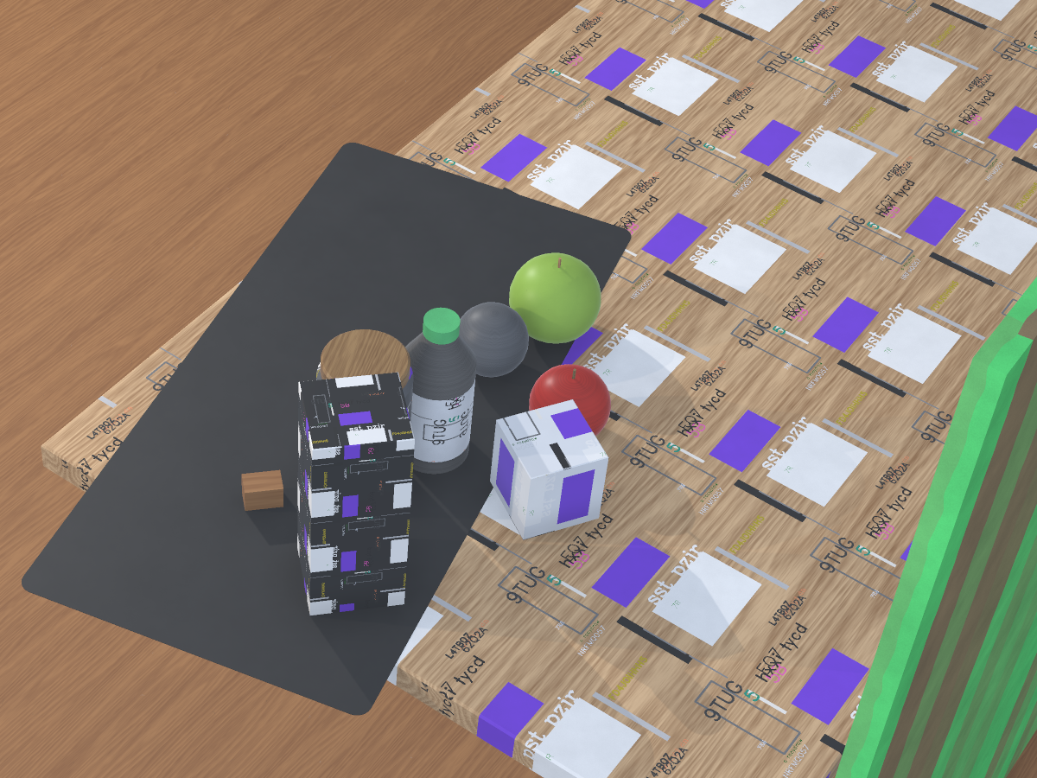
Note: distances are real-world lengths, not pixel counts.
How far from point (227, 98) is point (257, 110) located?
52 millimetres

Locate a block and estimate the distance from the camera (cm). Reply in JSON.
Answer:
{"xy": [262, 490], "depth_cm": 175.8}

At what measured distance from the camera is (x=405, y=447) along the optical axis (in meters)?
1.578

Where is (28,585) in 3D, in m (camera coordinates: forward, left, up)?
(1.698, 0.392, -0.157)

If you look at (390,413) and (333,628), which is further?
(333,628)

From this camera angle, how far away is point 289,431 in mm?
1837

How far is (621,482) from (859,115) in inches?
23.41

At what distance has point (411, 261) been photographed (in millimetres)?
2001

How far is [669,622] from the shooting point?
5.657 feet

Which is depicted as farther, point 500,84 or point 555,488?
point 500,84

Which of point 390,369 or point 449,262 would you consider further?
point 449,262

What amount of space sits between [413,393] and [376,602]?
6.98 inches

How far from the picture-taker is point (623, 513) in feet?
5.915

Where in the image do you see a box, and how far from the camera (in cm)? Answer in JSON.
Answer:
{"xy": [353, 492], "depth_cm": 160.2}

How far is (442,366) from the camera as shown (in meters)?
1.736

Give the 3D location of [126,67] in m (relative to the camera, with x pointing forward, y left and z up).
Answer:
(3.135, 0.579, 0.474)

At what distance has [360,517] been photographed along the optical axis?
1625 mm

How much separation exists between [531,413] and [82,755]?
0.812 metres

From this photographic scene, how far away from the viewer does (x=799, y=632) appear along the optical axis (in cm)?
172.8
